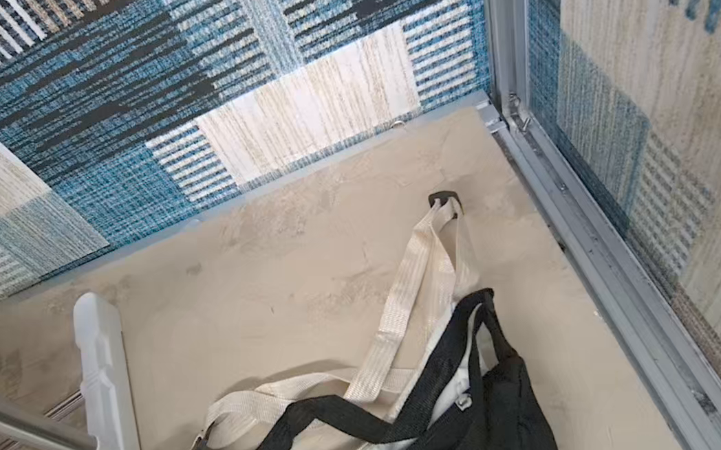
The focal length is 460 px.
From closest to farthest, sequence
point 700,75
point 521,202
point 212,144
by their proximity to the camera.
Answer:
1. point 700,75
2. point 521,202
3. point 212,144

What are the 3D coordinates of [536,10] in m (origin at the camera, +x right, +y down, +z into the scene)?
(0.167, -0.193, 0.490)

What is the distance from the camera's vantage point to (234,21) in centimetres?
47.7

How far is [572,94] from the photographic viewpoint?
1.569ft

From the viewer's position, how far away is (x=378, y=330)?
43.5 cm

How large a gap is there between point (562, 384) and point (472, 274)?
102 mm

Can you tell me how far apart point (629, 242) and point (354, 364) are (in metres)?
0.278

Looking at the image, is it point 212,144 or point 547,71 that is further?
point 212,144

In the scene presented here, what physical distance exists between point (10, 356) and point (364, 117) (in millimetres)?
553

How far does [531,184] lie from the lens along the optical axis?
50.3 cm

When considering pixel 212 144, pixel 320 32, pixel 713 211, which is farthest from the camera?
pixel 212 144

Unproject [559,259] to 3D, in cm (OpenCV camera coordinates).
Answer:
(17.0, 2.9, 43.2)

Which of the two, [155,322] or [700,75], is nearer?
[700,75]

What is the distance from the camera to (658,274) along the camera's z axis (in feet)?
1.430

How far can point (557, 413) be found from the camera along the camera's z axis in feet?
1.194

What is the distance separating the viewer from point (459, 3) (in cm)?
52.3

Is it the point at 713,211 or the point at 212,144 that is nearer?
the point at 713,211

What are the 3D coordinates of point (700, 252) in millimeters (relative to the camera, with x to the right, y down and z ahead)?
(238, 20, 365)

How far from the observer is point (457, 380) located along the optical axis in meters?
0.364

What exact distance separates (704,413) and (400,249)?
266 millimetres

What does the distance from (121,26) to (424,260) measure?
14.69 inches

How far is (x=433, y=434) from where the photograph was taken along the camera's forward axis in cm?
34.1

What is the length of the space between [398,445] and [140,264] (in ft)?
1.337
